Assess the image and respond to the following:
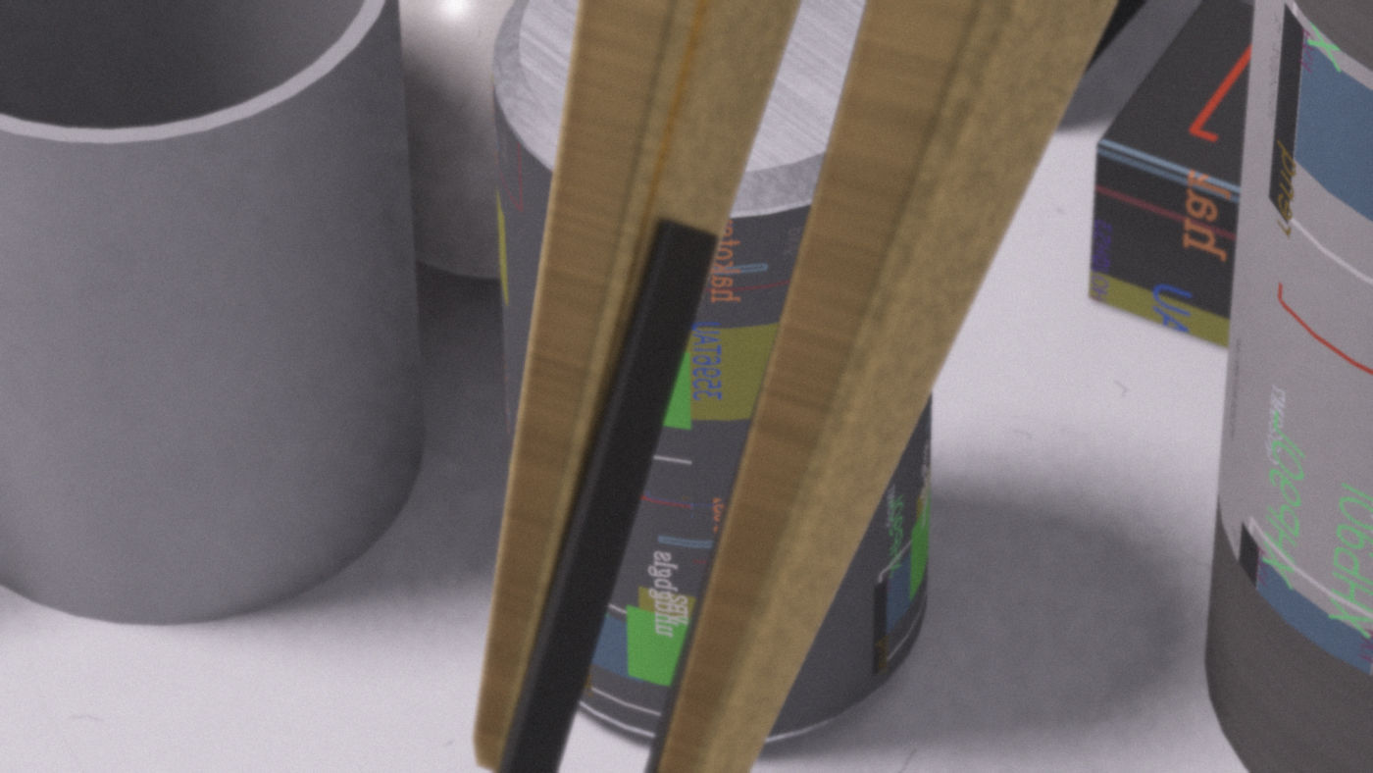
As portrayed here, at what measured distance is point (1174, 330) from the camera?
97.3 centimetres

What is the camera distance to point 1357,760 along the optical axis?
87.7cm

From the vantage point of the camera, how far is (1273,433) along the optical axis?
85.0 cm

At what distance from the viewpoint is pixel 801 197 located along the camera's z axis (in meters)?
0.823

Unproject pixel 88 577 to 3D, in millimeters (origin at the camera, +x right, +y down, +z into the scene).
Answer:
(-96, 31, 921)

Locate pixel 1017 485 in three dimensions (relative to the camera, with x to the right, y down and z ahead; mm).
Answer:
(54, 16, 947)

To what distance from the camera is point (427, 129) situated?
94.0 cm

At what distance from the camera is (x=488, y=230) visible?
94.8 centimetres

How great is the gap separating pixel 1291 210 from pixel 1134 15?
21.5 cm

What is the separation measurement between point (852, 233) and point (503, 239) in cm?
47.0

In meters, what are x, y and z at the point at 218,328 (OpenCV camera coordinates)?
(-0.072, -0.009, 0.883)

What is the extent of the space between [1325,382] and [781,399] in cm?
44.6

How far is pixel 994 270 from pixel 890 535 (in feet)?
0.355

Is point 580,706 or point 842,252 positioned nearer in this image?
point 842,252

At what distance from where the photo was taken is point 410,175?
944mm

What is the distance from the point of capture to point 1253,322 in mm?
845

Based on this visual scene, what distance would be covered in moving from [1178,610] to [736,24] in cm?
53.1

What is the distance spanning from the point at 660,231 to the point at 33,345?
49.3 centimetres

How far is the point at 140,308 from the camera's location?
87.7 centimetres

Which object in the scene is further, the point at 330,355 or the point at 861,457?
the point at 330,355

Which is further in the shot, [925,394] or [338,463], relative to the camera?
[338,463]
